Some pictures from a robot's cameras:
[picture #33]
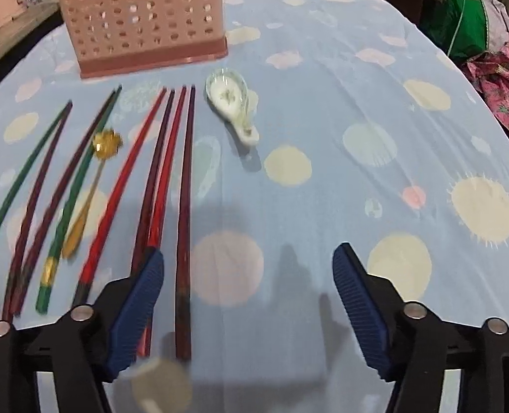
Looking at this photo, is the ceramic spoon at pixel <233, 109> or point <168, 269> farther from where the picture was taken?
The ceramic spoon at pixel <233, 109>
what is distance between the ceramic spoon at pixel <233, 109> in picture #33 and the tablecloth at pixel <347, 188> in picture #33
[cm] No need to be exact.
12 cm
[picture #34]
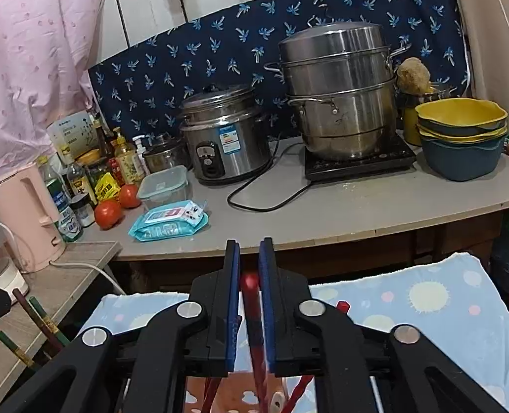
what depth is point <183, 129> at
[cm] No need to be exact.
87 cm
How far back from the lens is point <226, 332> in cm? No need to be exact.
7 cm
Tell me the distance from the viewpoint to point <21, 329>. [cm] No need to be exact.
43 cm
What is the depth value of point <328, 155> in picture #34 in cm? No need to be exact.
75 cm
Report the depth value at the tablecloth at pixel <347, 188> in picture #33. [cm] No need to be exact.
21 cm
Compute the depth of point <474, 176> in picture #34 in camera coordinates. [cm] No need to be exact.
57 cm
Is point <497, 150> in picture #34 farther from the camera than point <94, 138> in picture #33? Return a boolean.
True
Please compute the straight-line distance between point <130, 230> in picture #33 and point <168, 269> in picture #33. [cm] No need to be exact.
4 cm
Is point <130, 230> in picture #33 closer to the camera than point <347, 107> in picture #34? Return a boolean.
True
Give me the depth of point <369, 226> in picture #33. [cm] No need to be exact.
19 cm
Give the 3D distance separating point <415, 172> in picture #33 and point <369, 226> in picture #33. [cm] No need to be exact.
7 cm
